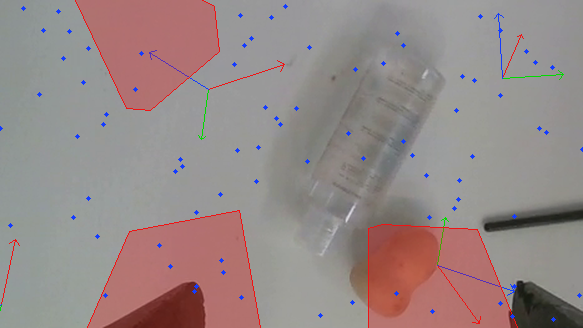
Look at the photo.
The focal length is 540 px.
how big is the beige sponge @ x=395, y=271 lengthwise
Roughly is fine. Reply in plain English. Looks like 2 inches.
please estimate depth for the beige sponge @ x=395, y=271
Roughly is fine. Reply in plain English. Estimated at 12 inches.
